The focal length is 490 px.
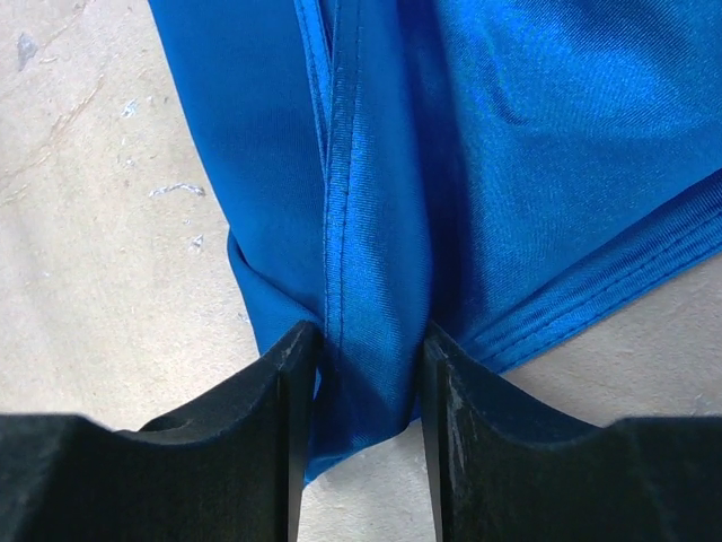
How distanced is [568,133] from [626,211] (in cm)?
2.6

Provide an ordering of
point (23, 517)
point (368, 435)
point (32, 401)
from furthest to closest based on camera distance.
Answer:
point (32, 401), point (368, 435), point (23, 517)

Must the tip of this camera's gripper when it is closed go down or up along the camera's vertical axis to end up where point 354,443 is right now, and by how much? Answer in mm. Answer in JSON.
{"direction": "down", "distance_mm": 31}

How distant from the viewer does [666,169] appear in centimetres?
12.0

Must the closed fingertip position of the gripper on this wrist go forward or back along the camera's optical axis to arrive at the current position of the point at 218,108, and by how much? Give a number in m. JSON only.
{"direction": "forward", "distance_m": 0.027}

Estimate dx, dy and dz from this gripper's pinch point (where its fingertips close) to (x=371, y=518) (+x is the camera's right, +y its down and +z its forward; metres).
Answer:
(0.002, 0.066, 0.014)

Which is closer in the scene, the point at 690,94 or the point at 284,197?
the point at 690,94

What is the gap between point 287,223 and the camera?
16.4 centimetres

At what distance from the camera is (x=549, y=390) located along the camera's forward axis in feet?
0.452

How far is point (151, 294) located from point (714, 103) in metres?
0.204

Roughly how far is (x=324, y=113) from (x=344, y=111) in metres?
0.012

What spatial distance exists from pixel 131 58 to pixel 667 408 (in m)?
0.237

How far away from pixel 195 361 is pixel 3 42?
202mm

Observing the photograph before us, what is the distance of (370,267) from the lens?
5.07 inches

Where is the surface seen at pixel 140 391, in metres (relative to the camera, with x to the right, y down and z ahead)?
(-0.096, 0.052, 0.213)

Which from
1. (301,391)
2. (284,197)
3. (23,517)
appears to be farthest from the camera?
(284,197)

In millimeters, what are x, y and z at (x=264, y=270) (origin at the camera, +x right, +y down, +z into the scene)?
(-33, 0, 169)

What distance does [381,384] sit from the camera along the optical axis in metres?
0.134

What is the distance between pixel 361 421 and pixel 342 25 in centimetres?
10.8

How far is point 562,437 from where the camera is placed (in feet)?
0.217

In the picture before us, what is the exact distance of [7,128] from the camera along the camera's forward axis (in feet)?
0.837

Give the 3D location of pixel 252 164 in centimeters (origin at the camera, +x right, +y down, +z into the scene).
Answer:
(-3.7, -3.7, 17.0)

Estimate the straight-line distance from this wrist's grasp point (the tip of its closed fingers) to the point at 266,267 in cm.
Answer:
4.3

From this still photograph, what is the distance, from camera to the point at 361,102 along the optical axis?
0.128 m

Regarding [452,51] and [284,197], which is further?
[284,197]

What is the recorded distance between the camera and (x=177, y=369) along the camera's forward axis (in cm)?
20.3

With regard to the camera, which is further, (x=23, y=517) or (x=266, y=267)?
(x=266, y=267)
